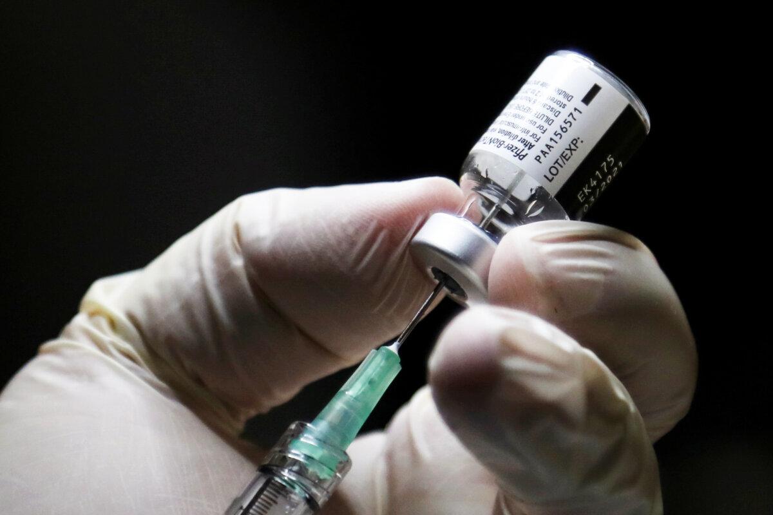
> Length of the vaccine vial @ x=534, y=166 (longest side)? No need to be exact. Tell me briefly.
I'd say 34 mm.
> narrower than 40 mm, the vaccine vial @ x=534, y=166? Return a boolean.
True
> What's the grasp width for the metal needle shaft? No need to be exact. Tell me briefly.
Close to 1 mm.
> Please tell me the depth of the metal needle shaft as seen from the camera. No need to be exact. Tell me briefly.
The metal needle shaft sits about 138 mm away.
